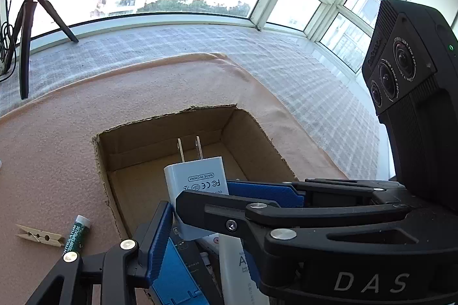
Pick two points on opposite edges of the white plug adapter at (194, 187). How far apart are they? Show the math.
Actual span ≈ 3.5 cm
Opposite edges: (169, 193), (226, 181)
Span in pixels = sqrt((226 - 169)^2 + (193 - 181)^2) = 58 px
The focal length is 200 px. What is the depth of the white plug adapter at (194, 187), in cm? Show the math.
Depth = focal length * actual span / span in pixels = 200 * 3.5 / 58 = 12.1 cm
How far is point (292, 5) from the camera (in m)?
0.790
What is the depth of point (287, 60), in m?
0.596
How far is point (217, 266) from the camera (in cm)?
16.9
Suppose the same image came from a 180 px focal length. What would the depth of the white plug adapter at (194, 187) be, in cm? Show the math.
Depth = focal length * actual span / span in pixels = 180 * 3.5 / 58 = 10.9 cm
